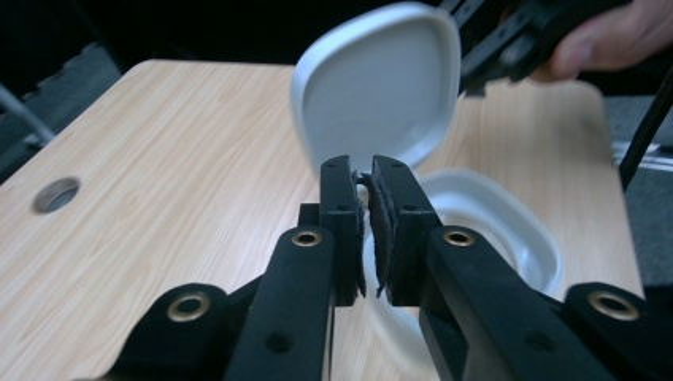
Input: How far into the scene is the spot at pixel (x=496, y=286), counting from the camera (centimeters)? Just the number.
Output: 6.2
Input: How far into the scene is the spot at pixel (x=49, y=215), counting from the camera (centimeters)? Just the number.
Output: 34.5
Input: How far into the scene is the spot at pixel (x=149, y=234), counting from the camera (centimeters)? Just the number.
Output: 31.0
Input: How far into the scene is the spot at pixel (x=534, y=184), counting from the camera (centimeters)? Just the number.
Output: 28.7
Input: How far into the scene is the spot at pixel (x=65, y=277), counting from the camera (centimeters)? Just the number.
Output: 29.4
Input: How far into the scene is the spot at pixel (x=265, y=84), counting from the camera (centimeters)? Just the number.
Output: 43.3
